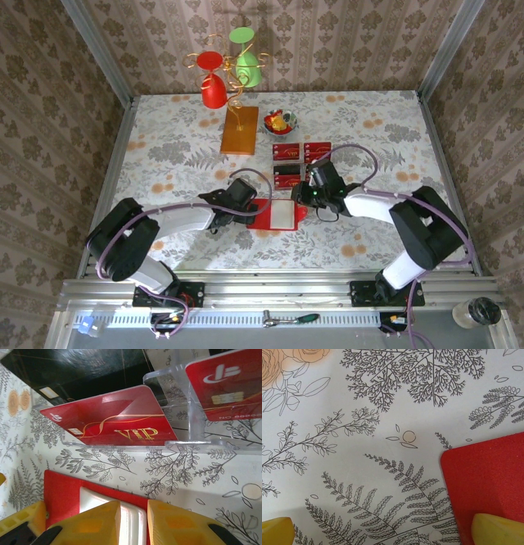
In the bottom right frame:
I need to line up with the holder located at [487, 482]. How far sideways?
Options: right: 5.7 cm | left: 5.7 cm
right: 5.7 cm
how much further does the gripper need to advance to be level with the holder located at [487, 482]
1.1 cm
